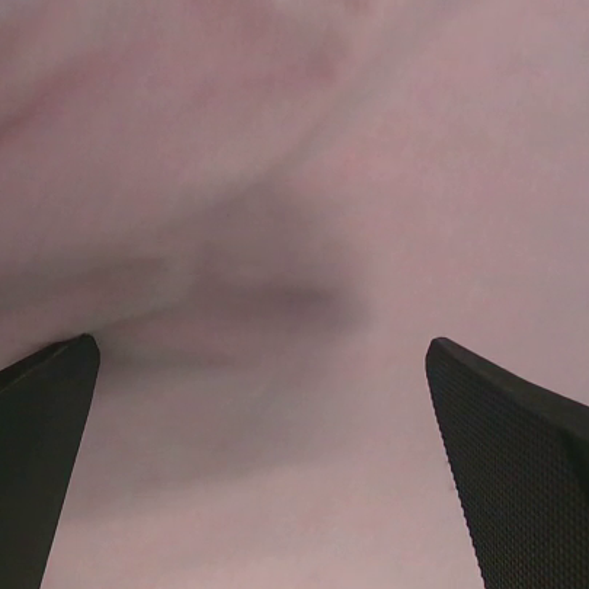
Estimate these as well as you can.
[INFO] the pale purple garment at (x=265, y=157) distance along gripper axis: 1.5 in.
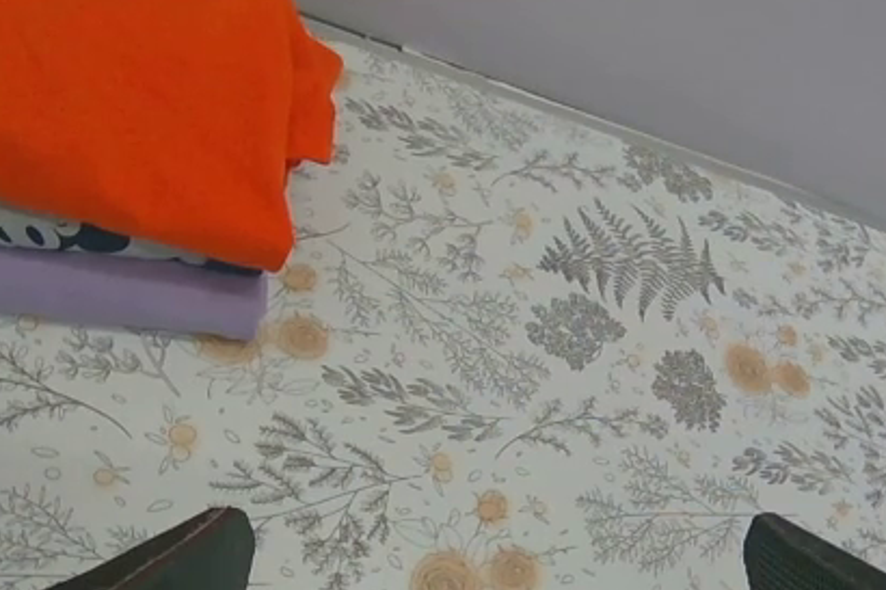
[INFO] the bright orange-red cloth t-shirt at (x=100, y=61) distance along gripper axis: 11.2 in.
